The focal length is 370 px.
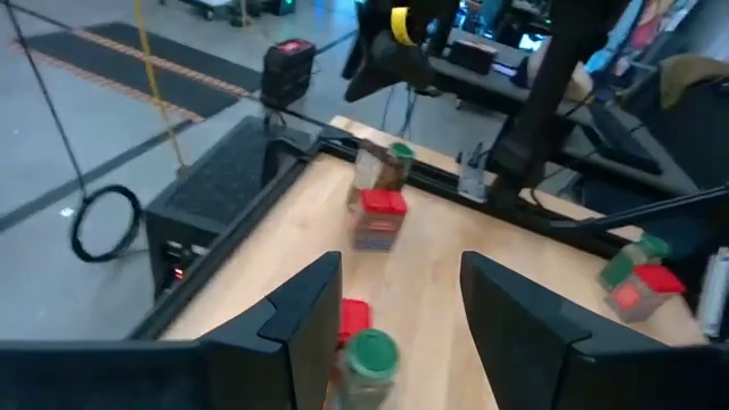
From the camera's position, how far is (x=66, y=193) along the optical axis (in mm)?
1616

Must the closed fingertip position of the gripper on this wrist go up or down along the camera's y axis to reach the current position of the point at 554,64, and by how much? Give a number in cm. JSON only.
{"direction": "up", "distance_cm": 22.7}

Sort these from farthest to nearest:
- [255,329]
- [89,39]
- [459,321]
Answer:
[89,39] > [459,321] > [255,329]

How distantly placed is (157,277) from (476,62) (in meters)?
1.010

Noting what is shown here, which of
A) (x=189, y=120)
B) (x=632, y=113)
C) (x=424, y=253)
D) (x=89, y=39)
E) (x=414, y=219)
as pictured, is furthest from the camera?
(x=89, y=39)

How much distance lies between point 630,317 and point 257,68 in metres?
3.373

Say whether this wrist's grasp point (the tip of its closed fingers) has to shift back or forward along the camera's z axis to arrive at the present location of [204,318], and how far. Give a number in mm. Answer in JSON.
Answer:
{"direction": "forward", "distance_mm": 285}

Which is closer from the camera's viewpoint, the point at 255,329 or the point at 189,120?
the point at 255,329

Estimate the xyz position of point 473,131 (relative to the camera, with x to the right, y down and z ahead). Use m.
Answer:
(0.917, -0.671, 3.198)

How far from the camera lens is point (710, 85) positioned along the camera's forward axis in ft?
5.009

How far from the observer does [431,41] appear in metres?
0.967

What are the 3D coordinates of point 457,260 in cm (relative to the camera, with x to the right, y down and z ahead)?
(14.2, 8.1, 58.4)

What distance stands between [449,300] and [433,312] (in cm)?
3.9

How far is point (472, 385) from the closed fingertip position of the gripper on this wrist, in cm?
37.4

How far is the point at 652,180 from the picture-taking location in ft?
2.985

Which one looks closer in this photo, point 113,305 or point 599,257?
point 599,257

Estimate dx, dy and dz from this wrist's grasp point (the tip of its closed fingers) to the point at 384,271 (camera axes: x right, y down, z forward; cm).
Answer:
(1.4, 6.9, 41.2)

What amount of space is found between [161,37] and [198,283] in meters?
3.711

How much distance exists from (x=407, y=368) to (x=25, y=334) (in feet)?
4.314

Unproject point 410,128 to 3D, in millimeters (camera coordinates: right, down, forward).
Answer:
(340, -638, 2916)

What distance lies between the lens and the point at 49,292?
4.075 feet

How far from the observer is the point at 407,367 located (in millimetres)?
415

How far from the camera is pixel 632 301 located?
21.77 inches

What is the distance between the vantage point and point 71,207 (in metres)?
1.551

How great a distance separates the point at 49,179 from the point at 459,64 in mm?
1836

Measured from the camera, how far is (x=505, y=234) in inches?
26.53

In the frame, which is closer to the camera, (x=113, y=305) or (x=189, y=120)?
(x=113, y=305)
